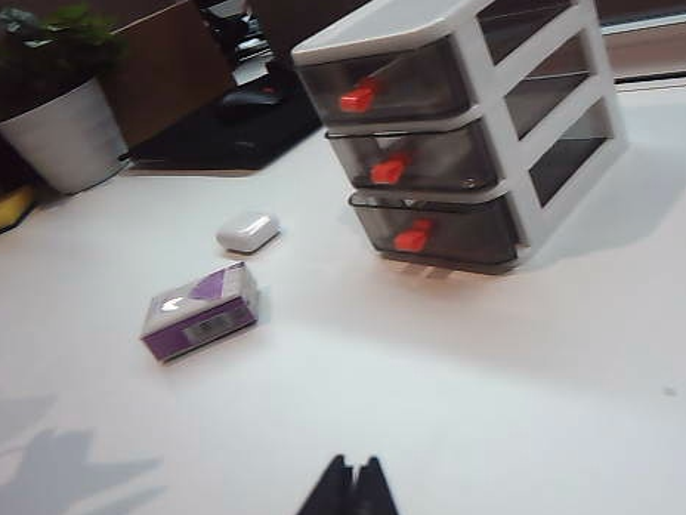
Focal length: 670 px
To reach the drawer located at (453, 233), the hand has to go right.
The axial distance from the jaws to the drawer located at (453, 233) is 29 cm.
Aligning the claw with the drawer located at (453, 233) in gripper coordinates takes 2 cm right and 14 cm down.
